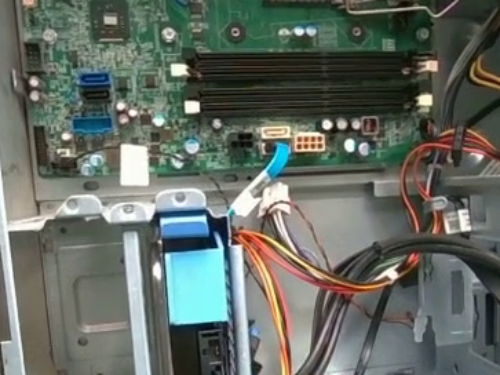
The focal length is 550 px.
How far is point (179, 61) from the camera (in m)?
0.322
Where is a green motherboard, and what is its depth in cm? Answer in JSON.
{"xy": [193, 43], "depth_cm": 32.3}
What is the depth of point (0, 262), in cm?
17.5
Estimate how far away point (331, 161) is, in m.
0.347
